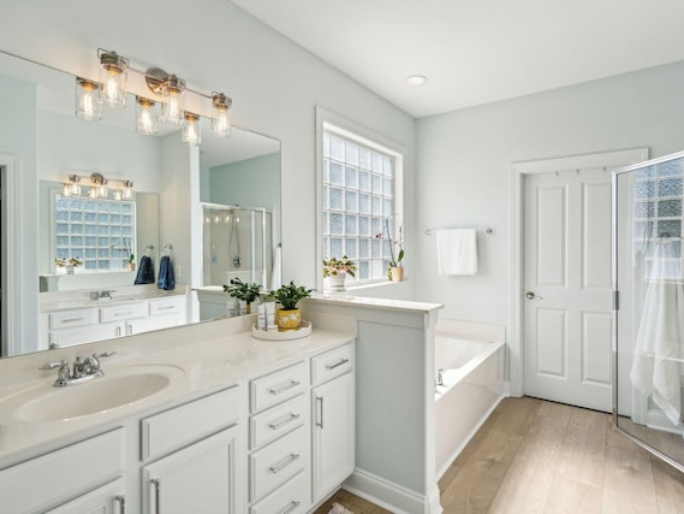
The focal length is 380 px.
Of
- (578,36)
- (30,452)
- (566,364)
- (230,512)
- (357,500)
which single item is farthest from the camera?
(566,364)

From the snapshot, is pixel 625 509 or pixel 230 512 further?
pixel 625 509

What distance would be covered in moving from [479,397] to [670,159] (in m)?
1.95

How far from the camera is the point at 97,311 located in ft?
5.12

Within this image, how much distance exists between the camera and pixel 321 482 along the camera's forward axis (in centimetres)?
180

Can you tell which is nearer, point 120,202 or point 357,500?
point 120,202

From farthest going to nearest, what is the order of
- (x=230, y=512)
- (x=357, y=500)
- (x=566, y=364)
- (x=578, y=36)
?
(x=566, y=364) > (x=578, y=36) > (x=357, y=500) > (x=230, y=512)

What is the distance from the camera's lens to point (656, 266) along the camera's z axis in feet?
7.73

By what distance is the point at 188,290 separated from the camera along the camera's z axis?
6.12ft

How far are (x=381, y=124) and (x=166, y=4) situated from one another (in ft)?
6.28

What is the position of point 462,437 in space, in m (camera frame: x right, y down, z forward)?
(0.80, 1.20, 2.51)

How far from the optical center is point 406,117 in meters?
3.67

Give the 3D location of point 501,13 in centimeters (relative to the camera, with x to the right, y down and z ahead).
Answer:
(90, -137, 212)

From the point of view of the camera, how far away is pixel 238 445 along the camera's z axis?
1428mm

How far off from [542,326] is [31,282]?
347cm

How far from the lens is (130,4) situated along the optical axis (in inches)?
64.1

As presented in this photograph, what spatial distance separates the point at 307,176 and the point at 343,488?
186cm

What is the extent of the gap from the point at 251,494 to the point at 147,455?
1.70 ft

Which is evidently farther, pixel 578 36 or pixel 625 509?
pixel 578 36

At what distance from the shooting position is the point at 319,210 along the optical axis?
2593 millimetres

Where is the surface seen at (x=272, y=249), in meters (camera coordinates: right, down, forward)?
(-0.42, -0.04, 2.31)

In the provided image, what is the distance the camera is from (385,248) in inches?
144

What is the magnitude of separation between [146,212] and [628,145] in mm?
3325
